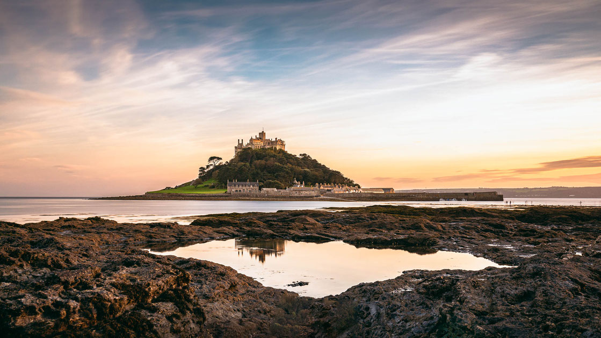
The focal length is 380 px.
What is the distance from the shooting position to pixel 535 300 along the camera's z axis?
18.9 feet

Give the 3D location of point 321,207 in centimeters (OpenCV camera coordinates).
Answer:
(392, 706, 7006)

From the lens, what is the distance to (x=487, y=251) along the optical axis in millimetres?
14766

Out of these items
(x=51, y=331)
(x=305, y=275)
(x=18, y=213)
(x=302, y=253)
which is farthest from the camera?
(x=18, y=213)

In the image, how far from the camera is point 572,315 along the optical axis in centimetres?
508

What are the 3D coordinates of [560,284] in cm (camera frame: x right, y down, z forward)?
(420, 186, 619)

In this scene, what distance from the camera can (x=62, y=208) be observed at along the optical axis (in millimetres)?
68125

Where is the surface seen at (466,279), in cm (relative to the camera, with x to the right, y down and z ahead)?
(299, 199, 690)

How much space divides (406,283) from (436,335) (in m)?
2.87

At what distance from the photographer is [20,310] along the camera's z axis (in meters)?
5.20

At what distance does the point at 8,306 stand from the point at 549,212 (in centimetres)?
3155

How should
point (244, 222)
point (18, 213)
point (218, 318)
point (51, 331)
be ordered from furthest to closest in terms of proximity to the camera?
point (18, 213)
point (244, 222)
point (218, 318)
point (51, 331)

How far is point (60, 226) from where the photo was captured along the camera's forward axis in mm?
20406

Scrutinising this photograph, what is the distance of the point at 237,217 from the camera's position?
30.0 metres

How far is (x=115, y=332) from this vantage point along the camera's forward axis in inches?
209

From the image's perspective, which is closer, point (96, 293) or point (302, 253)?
point (96, 293)

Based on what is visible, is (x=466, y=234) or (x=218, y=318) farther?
(x=466, y=234)

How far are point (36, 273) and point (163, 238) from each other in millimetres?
13148

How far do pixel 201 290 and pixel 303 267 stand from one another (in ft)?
18.9

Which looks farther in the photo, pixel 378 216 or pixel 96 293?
pixel 378 216

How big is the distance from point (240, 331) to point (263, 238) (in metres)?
14.9

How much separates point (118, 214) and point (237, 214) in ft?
72.9

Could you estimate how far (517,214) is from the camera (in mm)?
29906
